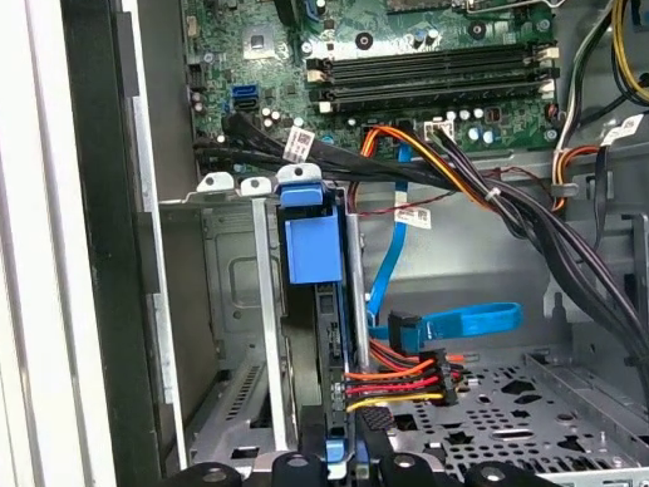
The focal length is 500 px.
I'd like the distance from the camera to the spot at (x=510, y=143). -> 13.3 inches.
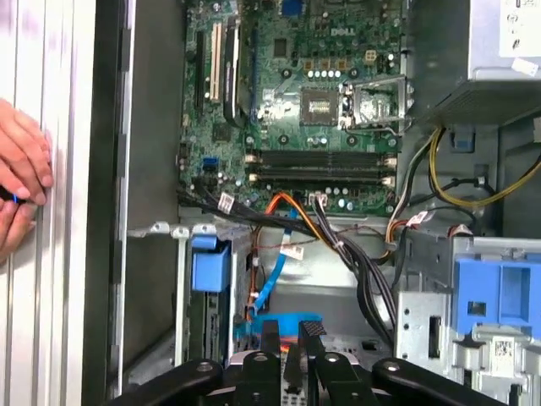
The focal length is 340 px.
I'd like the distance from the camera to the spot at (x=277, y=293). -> 15.6 inches.
